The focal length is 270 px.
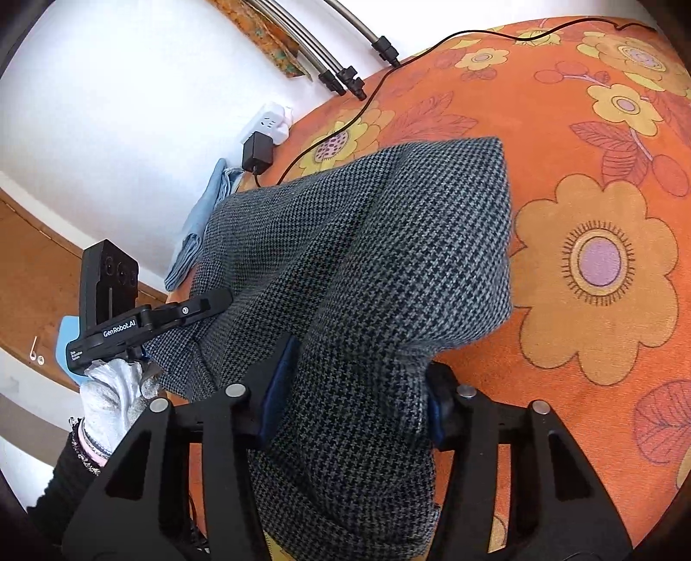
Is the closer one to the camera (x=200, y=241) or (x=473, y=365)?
(x=473, y=365)

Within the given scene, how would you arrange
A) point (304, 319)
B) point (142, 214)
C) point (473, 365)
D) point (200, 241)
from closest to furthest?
point (473, 365) < point (304, 319) < point (200, 241) < point (142, 214)

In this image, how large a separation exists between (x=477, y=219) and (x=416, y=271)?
1.22 inches

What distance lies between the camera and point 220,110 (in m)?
0.420

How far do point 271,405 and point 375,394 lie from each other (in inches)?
1.32

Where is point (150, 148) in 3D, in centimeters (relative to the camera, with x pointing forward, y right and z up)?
(50.6, -52.2, 33.0)

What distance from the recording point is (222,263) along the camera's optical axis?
19.7 centimetres

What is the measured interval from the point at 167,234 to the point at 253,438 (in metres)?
1.179

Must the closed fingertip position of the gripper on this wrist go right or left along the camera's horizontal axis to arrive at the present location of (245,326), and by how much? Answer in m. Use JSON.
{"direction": "left", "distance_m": 0.062}

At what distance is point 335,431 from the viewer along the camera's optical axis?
80mm

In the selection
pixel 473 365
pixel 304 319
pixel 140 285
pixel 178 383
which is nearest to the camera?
pixel 473 365

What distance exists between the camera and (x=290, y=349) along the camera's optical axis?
0.104 metres

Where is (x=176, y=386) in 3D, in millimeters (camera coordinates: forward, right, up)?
(164, -134, -89)

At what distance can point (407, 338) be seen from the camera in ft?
0.247

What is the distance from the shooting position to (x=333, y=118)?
13.11 inches

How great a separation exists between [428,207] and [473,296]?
0.115 ft

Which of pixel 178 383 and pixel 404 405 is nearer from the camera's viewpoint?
pixel 404 405

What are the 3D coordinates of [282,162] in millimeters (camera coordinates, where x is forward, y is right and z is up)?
(372, -99, 168)

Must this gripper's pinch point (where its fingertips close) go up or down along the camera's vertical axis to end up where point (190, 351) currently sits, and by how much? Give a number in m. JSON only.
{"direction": "down", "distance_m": 0.024}

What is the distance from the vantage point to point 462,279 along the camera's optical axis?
7.8cm

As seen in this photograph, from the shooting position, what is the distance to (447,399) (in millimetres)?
74

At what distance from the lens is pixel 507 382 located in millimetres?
87

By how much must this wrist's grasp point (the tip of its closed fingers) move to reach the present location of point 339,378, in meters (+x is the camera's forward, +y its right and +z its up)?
(-0.044, -0.004, 0.001)

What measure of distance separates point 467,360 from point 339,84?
0.428 m

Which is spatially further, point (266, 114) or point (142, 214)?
point (142, 214)

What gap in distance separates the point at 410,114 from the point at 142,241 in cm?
140.4

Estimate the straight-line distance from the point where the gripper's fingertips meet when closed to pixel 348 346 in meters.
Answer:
0.047
